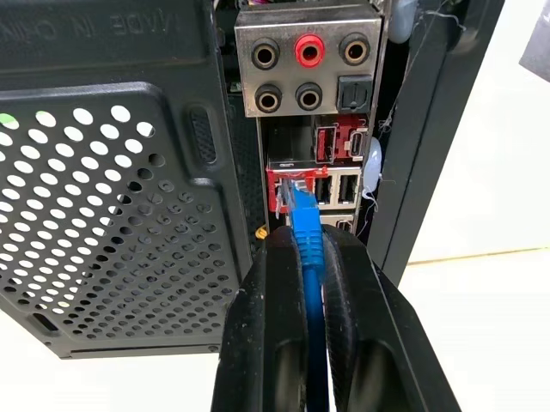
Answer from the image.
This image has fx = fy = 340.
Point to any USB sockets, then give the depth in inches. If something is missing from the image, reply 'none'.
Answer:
column 345, row 187, 5 inches
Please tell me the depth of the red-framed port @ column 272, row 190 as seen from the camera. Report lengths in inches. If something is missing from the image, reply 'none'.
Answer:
5 inches.
